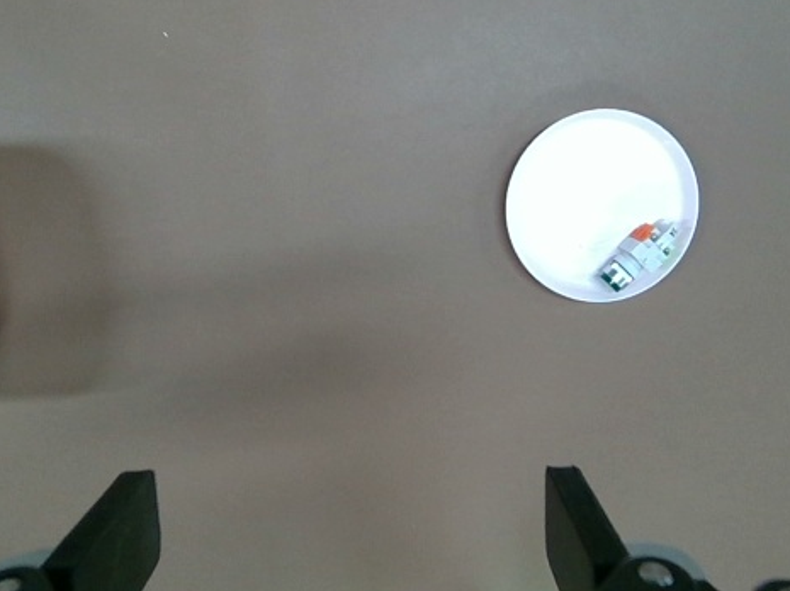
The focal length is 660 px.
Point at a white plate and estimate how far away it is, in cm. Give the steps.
Position in the image: (603, 172)
Edges: (602, 109), (602, 301)
Span in pixels = 301 - 109 = 192 px
Real span ≈ 18.4 cm
Depth = focal length * real span / span in pixels = 660 * 18.4 / 192 = 63.2 cm
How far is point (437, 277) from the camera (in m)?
0.652
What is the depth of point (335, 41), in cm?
62.1
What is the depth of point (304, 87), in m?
0.627
